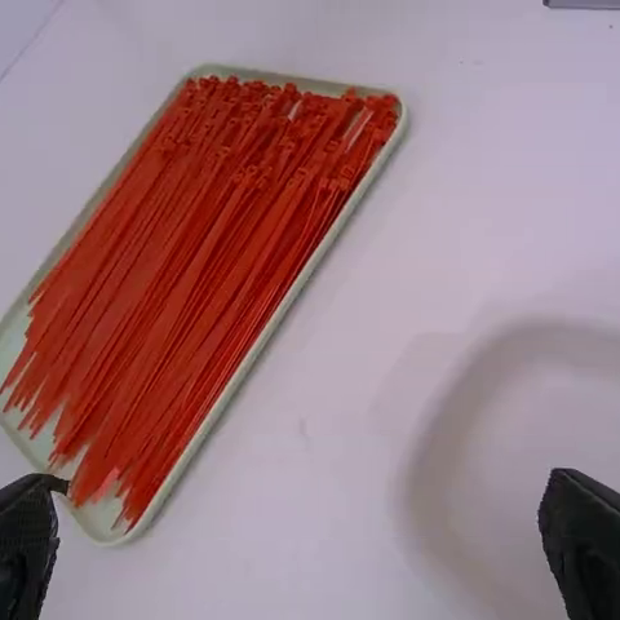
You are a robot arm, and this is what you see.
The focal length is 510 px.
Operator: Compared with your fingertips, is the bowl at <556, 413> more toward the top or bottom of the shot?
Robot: top
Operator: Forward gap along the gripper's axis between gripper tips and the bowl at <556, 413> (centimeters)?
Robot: 13.3
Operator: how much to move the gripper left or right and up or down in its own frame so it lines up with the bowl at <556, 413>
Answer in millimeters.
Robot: right 125, down 79
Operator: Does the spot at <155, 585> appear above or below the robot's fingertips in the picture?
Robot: below
